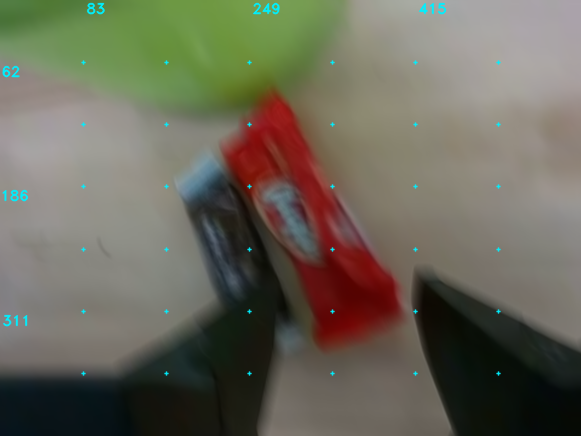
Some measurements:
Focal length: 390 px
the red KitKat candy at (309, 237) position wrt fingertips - 12 millimetres left, then 3 millimetres up, then 32 millimetres forward
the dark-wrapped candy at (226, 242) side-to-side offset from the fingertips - 44 millimetres left
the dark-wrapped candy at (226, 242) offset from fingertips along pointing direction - 44 millimetres
